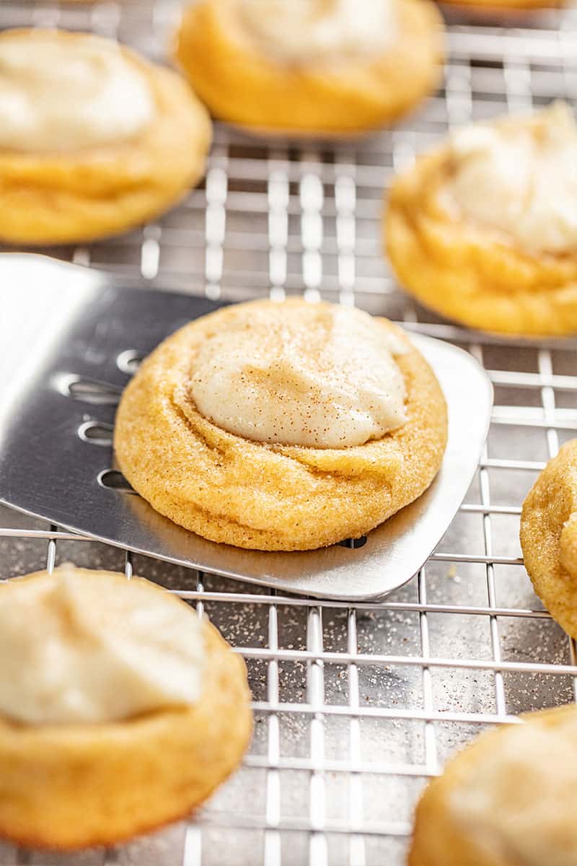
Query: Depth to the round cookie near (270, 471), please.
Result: 29.3 centimetres
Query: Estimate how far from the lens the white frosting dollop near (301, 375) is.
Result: 29.8 centimetres
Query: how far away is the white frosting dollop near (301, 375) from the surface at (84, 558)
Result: 5.8 centimetres
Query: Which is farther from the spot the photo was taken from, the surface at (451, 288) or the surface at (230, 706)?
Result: the surface at (451, 288)
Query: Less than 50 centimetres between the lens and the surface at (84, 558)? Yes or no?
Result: yes
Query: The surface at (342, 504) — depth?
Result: 29.3 centimetres
